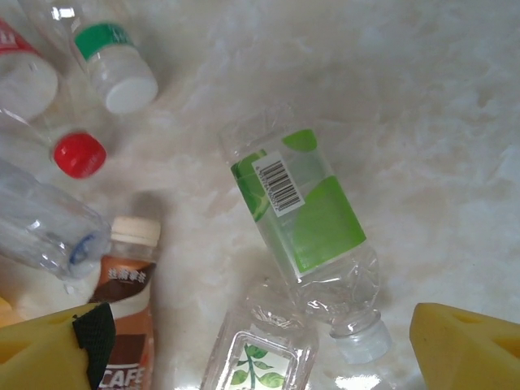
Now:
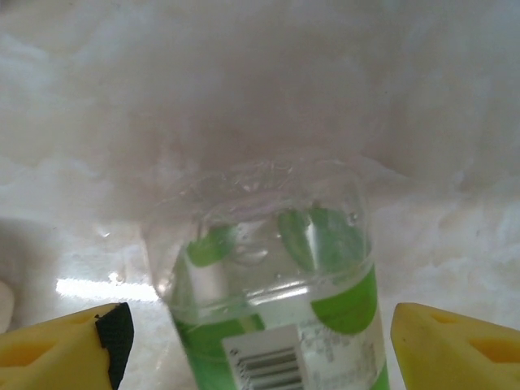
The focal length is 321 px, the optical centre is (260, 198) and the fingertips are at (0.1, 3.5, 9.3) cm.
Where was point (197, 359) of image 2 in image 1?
[244, 179]
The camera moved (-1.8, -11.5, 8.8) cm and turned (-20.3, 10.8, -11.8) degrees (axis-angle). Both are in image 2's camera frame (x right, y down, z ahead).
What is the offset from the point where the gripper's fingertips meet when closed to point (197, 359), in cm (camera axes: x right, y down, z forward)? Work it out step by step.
Match in image 1: (244, 179)
Lens distortion: small
Without the rotation = (244, 179) rotated by (20.3, -10.8, 11.8) degrees = (195, 45)
Parallax in y = 45 - 359 = -314 px
Pixels from centre = 45 - 198 = -153 px
Depth = (focal length * move down - pixels from centre * move ahead) / parallax = (321 * (-11.5) - (-153) * 8.8) / (-314) = (-3691.5 - (-1346.4)) / (-314) = -2345.1 / (-314) = 7.5 cm
Right of the camera = (x - centre x) * depth / focal length = (197 - 260) * 7.5 / 321 = -1.5 cm
Down from the camera = (y - centre y) * depth / focal length = (359 - 198) * 7.5 / 321 = 3.8 cm
Offset = (right, down, depth) - fingertips = (-1.5, 3.8, 7.5) - (0.1, 3.5, 9.3) = (-1.6, 0.3, -1.8) cm
Is that point where the fingertips would close? yes
